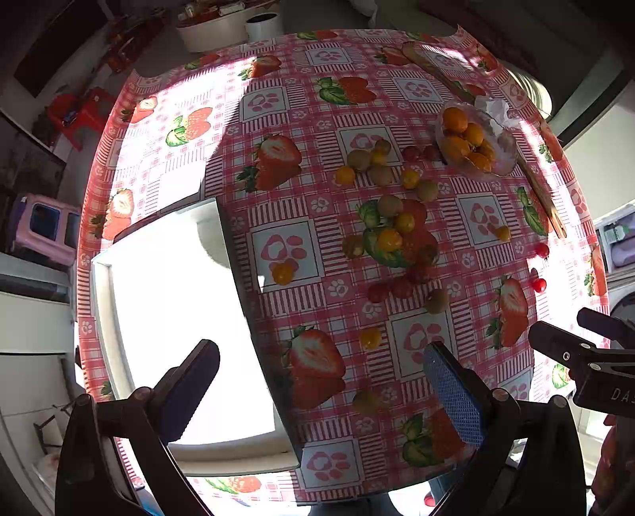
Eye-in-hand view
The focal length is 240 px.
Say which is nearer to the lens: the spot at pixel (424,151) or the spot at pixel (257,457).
The spot at pixel (257,457)
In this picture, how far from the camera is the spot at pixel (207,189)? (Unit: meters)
0.273 m
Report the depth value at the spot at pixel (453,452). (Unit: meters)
0.203 m
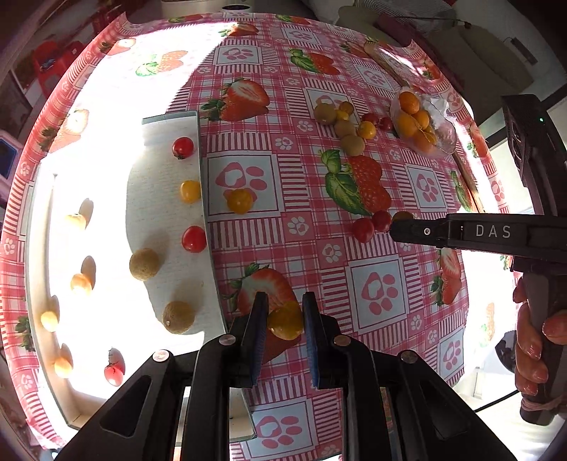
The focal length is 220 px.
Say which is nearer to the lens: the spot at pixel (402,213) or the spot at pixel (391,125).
The spot at pixel (402,213)
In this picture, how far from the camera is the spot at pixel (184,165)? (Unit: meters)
0.185 m
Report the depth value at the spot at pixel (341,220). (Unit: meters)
0.213 m
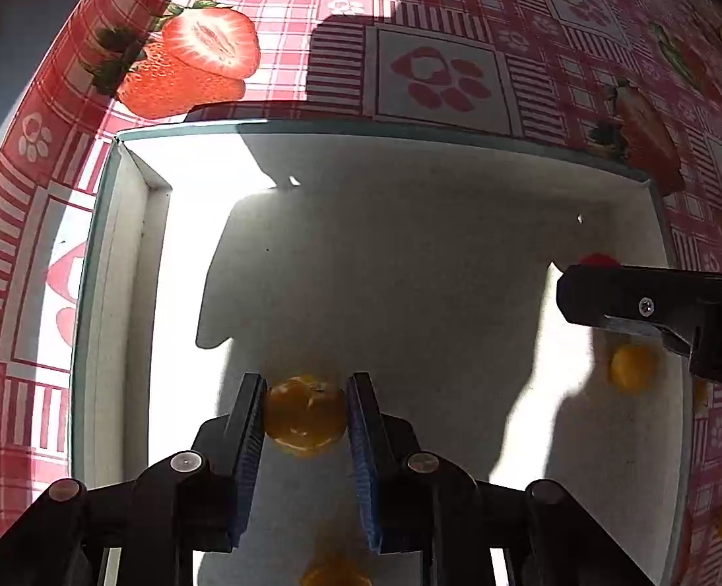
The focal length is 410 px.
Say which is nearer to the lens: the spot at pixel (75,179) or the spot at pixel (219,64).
The spot at pixel (75,179)
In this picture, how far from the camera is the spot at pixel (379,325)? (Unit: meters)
0.138 m
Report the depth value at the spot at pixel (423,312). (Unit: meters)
0.141 m
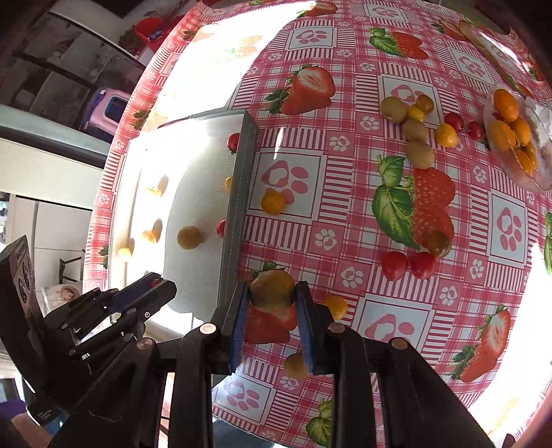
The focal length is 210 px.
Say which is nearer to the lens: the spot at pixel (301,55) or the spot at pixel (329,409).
The spot at pixel (329,409)
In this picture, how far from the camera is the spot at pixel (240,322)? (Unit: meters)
0.091 m
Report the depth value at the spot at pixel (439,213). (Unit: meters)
0.144 m
